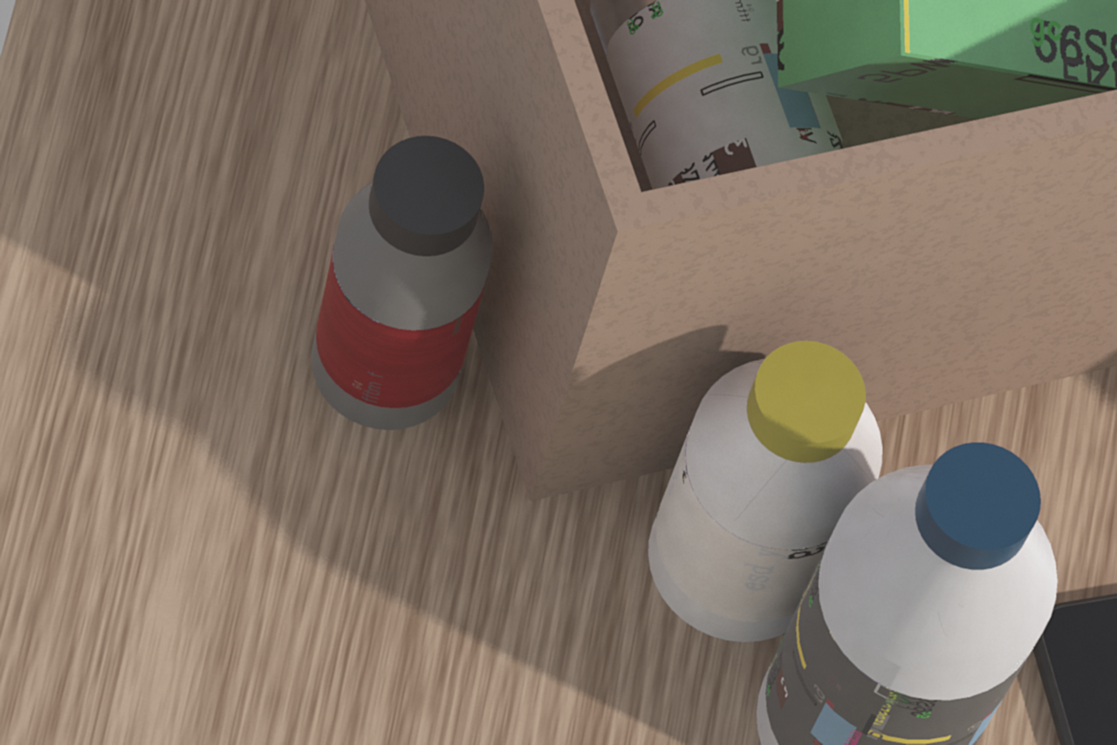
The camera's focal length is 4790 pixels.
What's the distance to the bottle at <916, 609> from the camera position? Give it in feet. 4
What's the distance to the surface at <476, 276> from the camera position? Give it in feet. 4
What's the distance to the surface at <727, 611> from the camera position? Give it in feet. 4
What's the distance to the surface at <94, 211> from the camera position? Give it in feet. 5
